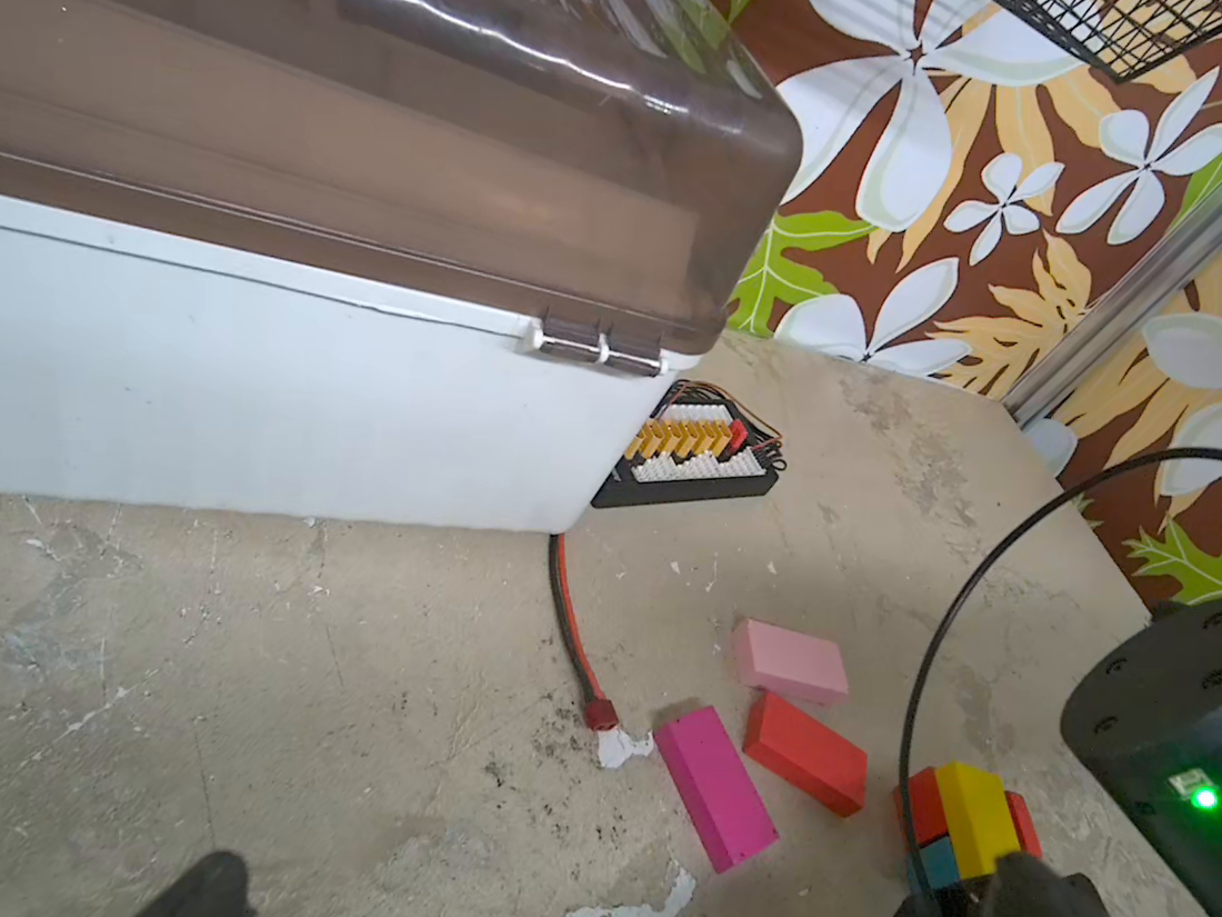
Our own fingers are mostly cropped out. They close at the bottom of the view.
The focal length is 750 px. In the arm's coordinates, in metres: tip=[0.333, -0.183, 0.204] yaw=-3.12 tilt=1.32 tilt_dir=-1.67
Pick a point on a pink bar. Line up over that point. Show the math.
Pink bar: at (730, 819)
Where the gripper would land: below the image
Offset right in the image ≈ 0.139 m
Offset up in the image ≈ 0.106 m
Image right, in the arm's axes = (cos(yaw), sin(yaw)) = (cos(-3.12), sin(-3.12)) = (-1.000, -0.022)
Image up, in the arm's axes = (-sin(yaw), cos(yaw)) = (0.022, -1.000)
Move = offset right × image right + offset up × image up = 0.139 × (-1.000, -0.022) + 0.106 × (0.022, -1.000) = (-0.137, -0.109) m
Goal = tip + move = (0.333, -0.183) + (-0.137, -0.109) = (0.196, -0.292) m
Distance to move = √((-0.137)² + (-0.109)²) = 0.175 m
Lined up already (within 0.02 m)? 0.175 ≥ 0.02, so no
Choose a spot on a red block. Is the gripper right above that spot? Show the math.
Red block: at (790, 745)
Where the gripper would land: below the image
Offset right in the image ≈ 0.176 m
Offset up in the image ≈ 0.145 m
Image right, in the arm's axes = (cos(yaw), sin(yaw)) = (cos(-3.12), sin(-3.12)) = (-1.000, -0.022)
Image up, in the arm's axes = (-sin(yaw), cos(yaw)) = (0.022, -1.000)
Move = offset right × image right + offset up × image up = 0.176 × (-1.000, -0.022) + 0.145 × (0.022, -1.000) = (-0.173, -0.149) m
Goal = tip + move = (0.333, -0.183) + (-0.173, -0.149) = (0.160, -0.332) m
Distance to move = √((-0.173)² + (-0.149)²) = 0.228 m
Lined up (within 0.02 m)? 0.228 ≥ 0.02, so no
